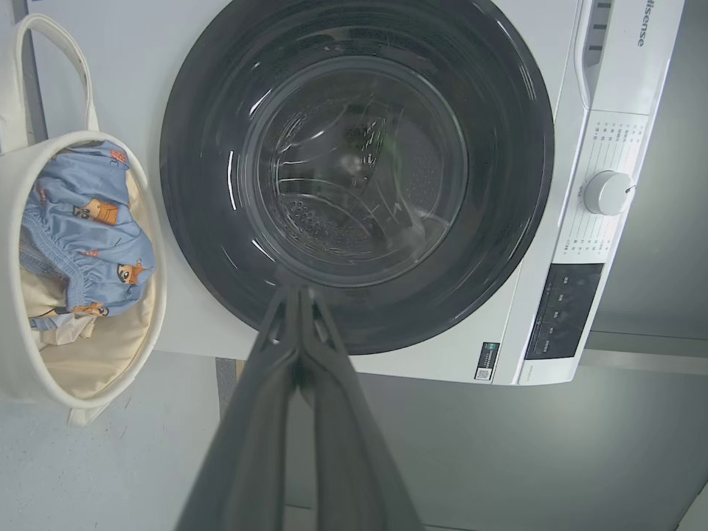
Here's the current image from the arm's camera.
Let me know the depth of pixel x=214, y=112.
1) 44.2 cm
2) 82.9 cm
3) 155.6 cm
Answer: 1
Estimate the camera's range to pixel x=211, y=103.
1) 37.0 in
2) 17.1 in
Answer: 2
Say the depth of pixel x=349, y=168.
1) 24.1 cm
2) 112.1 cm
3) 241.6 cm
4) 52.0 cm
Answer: 4
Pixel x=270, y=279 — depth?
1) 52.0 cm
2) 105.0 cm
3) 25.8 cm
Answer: 1
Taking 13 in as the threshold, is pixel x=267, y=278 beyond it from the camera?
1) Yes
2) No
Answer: 1
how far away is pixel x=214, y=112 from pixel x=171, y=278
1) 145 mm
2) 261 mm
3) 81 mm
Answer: 2
